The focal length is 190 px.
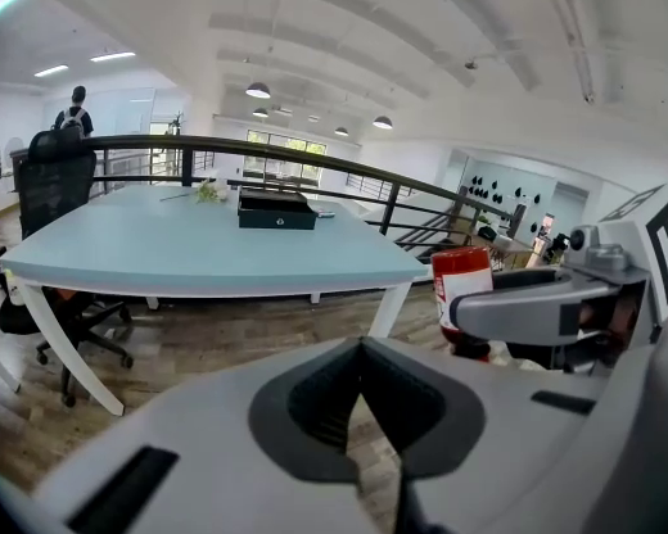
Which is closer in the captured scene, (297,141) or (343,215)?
(343,215)

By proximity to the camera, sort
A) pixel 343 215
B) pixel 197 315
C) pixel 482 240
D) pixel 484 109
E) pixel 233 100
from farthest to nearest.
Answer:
pixel 233 100
pixel 484 109
pixel 482 240
pixel 197 315
pixel 343 215

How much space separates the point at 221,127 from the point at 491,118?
23.815 feet

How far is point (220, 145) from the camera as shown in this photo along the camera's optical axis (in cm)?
85.7

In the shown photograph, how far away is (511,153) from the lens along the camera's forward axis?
2699 millimetres

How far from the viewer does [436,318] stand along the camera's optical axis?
153.9cm

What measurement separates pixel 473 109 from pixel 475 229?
4040 mm

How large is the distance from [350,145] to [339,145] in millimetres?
355

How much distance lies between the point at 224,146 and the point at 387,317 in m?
1.156

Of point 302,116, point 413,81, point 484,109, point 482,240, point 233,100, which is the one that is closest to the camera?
point 482,240

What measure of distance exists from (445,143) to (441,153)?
34.9cm

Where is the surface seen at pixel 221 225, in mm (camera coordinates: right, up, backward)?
(-340, 118, -538)

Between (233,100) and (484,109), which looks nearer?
(484,109)

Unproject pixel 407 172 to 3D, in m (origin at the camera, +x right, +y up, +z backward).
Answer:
(2.178, 2.814, -5.069)

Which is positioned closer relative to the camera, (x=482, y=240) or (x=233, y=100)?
(x=482, y=240)

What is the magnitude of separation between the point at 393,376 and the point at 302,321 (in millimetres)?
1286

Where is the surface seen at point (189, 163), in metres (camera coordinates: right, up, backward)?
(-0.812, 0.540, -0.858)

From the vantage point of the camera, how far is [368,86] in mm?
3876

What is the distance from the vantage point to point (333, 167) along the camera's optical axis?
114.2 centimetres

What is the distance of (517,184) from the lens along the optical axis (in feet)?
12.039

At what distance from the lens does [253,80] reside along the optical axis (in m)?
3.607

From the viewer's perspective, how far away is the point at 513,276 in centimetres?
12.7

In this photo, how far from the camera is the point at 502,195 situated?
13.471 feet
